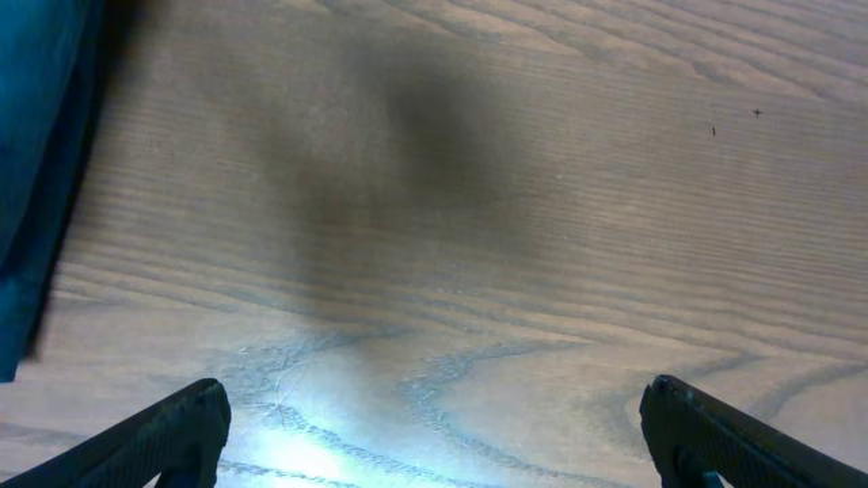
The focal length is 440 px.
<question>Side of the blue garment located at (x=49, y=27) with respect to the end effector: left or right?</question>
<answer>left</answer>
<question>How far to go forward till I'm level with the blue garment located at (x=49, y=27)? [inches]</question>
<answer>4.9</answer>
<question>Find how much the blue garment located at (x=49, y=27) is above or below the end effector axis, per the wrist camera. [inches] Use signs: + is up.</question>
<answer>+2.9</answer>
